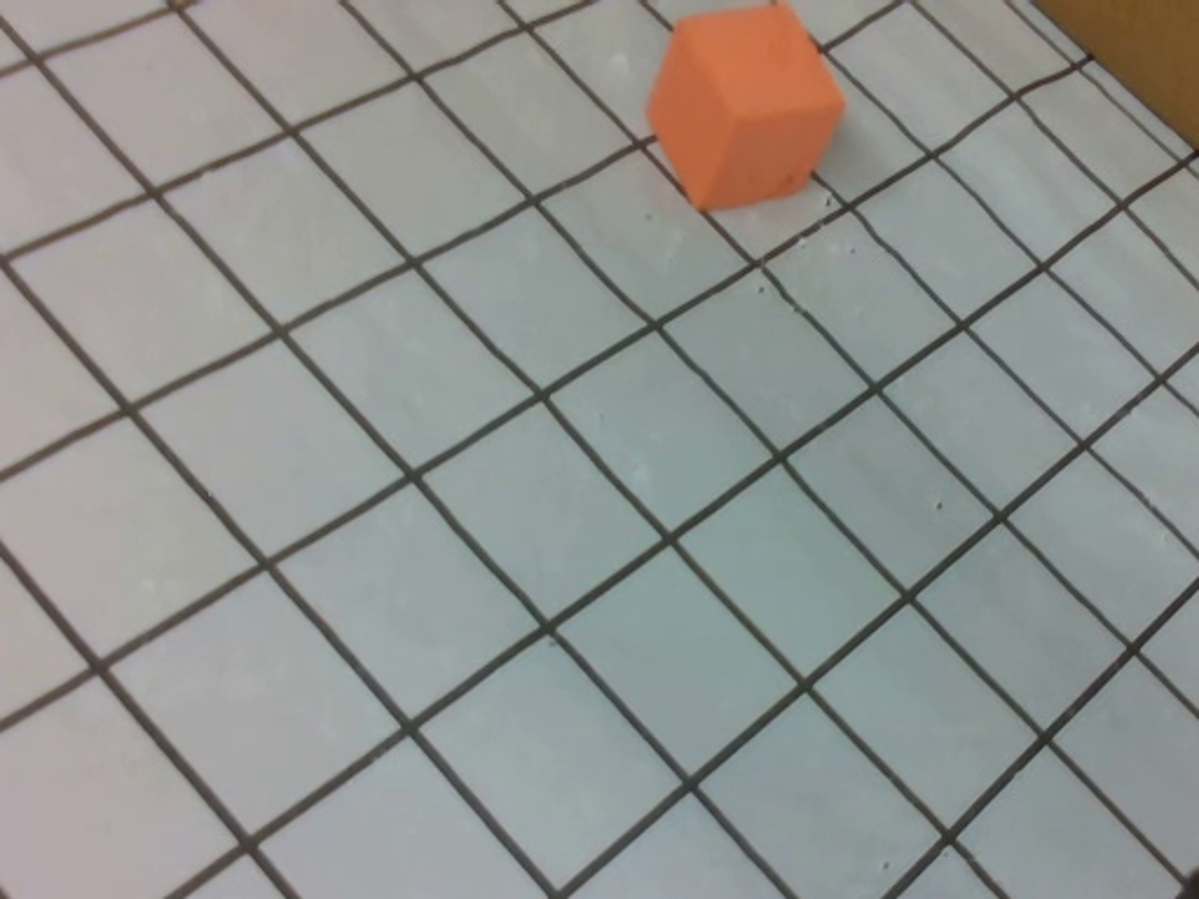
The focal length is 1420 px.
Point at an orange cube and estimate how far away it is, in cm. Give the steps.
Location: (748, 106)
Endpoints: (662, 144), (823, 63)
Size in the image = sqrt((823 - 662)^2 + (144 - 63)^2) = 180 px
Actual size: about 4.9 cm
Depth = focal length * actual size / size in the image = 1420 * 4.9 / 180 = 38.7 cm
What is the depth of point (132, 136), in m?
0.35
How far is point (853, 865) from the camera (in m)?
0.32
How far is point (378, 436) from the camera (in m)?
0.33
